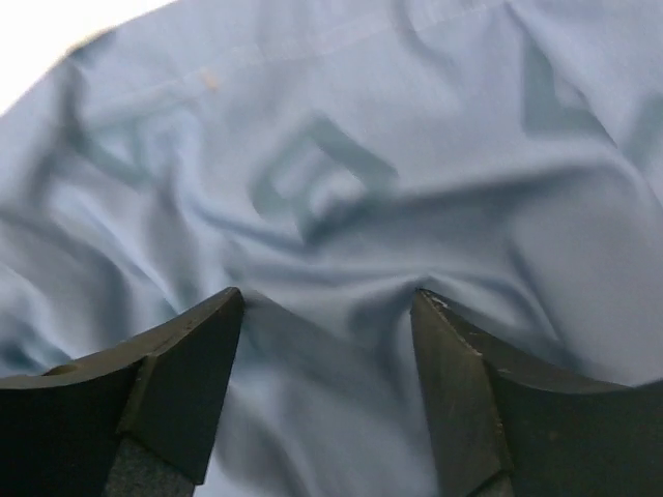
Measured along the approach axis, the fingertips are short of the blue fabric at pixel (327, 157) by 5 centimetres.
